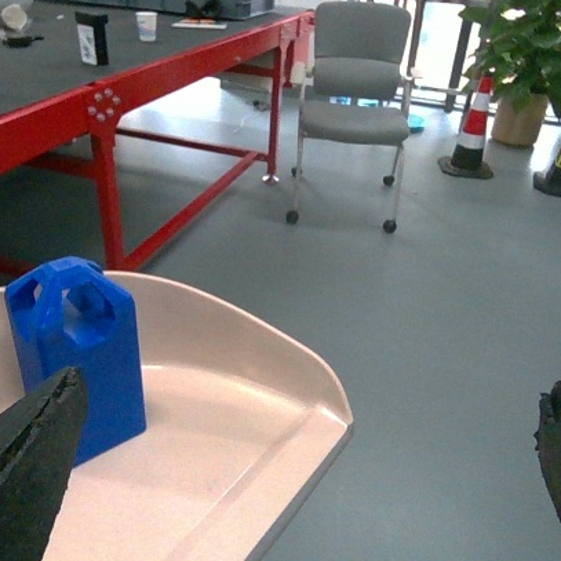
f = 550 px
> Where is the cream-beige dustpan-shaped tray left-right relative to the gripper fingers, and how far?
1.7 in left
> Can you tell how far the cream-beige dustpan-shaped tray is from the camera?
9.7 in
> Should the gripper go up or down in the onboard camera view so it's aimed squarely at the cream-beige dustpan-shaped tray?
Down
